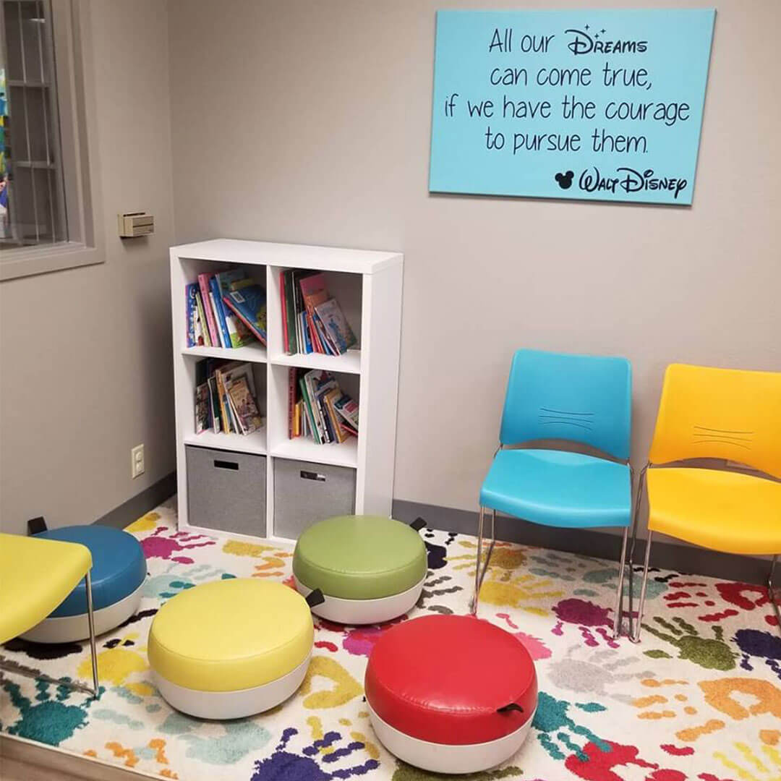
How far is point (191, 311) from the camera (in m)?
2.90
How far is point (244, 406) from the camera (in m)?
3.10
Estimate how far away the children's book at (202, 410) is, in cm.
303.3
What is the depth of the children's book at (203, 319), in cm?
291.2
